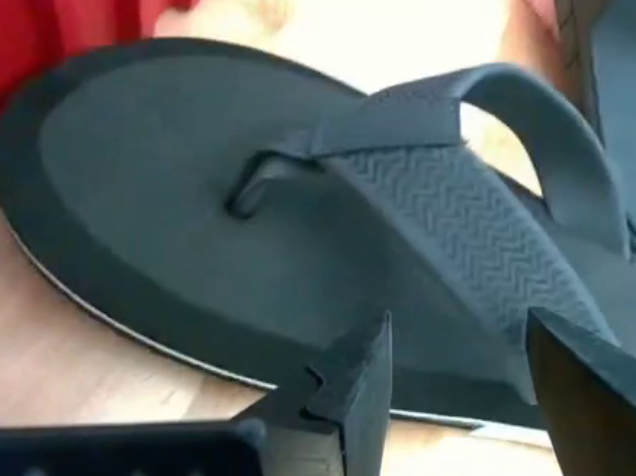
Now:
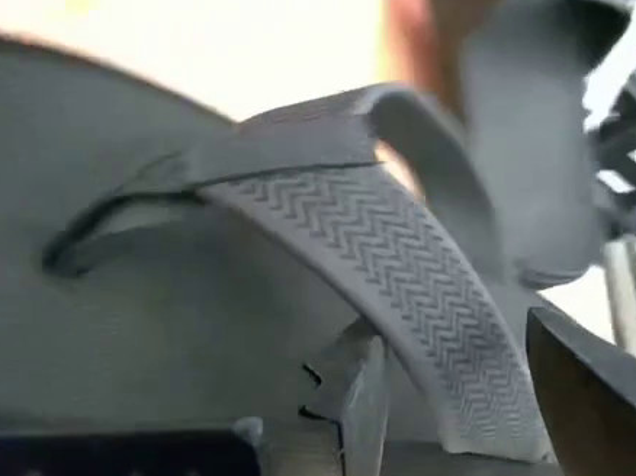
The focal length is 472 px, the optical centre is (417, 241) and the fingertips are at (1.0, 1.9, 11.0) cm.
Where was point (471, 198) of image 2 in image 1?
[586, 173]
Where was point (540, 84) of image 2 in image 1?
out of view
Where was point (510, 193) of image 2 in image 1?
out of view
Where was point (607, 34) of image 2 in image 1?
out of view
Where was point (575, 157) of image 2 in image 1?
out of view
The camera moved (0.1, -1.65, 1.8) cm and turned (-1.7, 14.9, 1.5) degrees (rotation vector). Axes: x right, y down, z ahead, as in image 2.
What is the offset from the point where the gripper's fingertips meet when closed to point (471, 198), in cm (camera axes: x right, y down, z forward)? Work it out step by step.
In image 1: (586, 173)
Lens distortion: small
Corrected for the turn = (586, 173) rotated by (1.7, -14.9, -1.5) degrees = (455, 160)
Parallax in y = 160 - 198 = -38 px
Pixels from centre = 160 - 241 = -81 px
Depth = (focal length * move down - pixels from centre * move ahead) / parallax = (472 * (-1.65) - (-81) * 1.8) / (-38) = (-778.8 - (-145.8)) / (-38) = -633 / (-38) = 16.7 cm
Right of the camera = (x - centre x) * depth / focal length = (471 - 417) * 16.7 / 472 = 1.9 cm
Down from the camera = (y - centre y) * depth / focal length = (198 - 241) * 16.7 / 472 = -1.5 cm
From the fingertips = (right, down, depth) - fingertips = (1.9, -1.5, 16.7) - (1.0, 1.9, 11.0) = (0.9, -3.4, 5.7) cm
If I closed now, would that point be between the fingertips? no
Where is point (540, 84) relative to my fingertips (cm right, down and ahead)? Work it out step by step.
In image 1: out of view, so can't triangulate
Depth: about 23.2 cm
Right of the camera = (x - centre x) * depth / focal length = (540 - 417) * 23.2 / 472 = 6.0 cm
Down from the camera = (y - centre y) * depth / focal length = (84 - 241) * 23.2 / 472 = -7.7 cm
From the fingertips = (right, down, depth) - fingertips = (6.0, -7.7, 23.2) - (1.0, 1.9, 11.0) = (5.0, -9.6, 12.2) cm
If I closed now, would that point be between the fingertips? no
